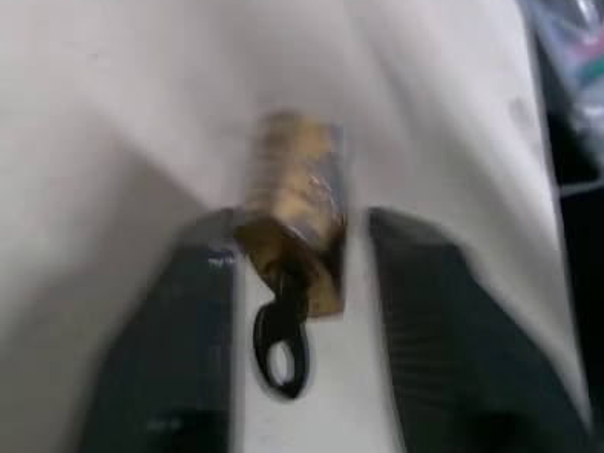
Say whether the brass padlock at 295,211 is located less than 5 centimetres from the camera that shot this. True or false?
False
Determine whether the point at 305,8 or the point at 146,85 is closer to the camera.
The point at 146,85
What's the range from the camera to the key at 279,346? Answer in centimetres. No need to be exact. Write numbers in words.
Nine centimetres
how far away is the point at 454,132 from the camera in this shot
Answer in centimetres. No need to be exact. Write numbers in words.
Twenty-four centimetres
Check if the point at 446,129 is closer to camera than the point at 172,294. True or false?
False
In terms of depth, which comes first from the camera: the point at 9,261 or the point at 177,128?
The point at 9,261
